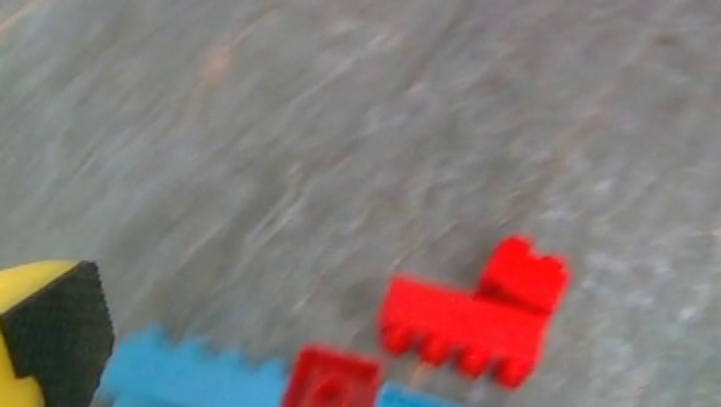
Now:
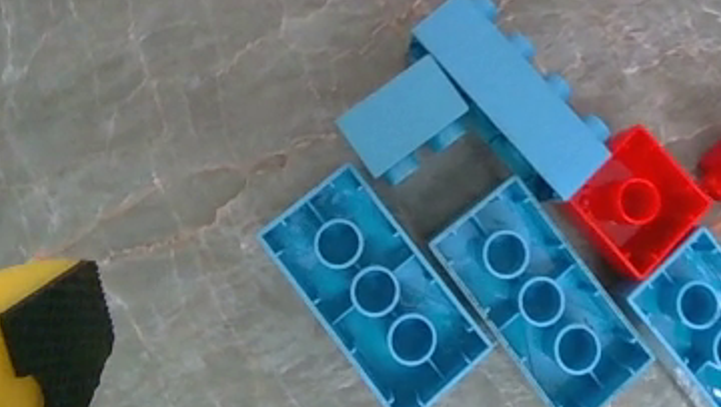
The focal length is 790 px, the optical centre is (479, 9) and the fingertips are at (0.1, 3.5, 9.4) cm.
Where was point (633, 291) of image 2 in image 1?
out of view
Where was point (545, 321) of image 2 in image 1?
out of view
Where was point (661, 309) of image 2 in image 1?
out of view
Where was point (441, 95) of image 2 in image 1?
out of view
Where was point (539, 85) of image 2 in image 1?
[211, 365]
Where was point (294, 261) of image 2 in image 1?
out of view
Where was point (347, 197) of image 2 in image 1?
out of view
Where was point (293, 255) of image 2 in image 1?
out of view
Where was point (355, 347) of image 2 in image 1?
out of view
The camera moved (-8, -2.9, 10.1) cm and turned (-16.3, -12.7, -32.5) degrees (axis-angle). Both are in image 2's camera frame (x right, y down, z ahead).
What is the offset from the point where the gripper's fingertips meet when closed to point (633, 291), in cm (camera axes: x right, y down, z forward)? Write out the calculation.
In image 1: out of view, so can't triangulate
Depth by eye ≈ 21.7 cm
Right of the camera = (x - centre x) · depth / focal length = (633 - 479) · 21.7 / 790 = 4.2 cm
Down from the camera = (y - centre y) · depth / focal length = (291 - 9) · 21.7 / 790 = 7.7 cm
Offset = (right, down, depth) - fingertips = (4.2, 7.7, 21.7) - (0.1, 3.5, 9.4) = (4.1, 4.2, 12.3) cm
Between the fingers? no
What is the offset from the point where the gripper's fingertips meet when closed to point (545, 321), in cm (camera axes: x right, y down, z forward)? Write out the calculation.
In image 1: out of view, so can't triangulate
Depth by eye ≈ 21.4 cm
Right of the camera = (x - centre x) · depth / focal length = (545 - 479) · 21.4 / 790 = 1.8 cm
Down from the camera = (y - centre y) · depth / focal length = (321 - 9) · 21.4 / 790 = 8.5 cm
Offset = (right, down, depth) - fingertips = (1.8, 8.5, 21.4) - (0.1, 3.5, 9.4) = (1.7, 5.0, 12.0) cm
Between the fingers? no
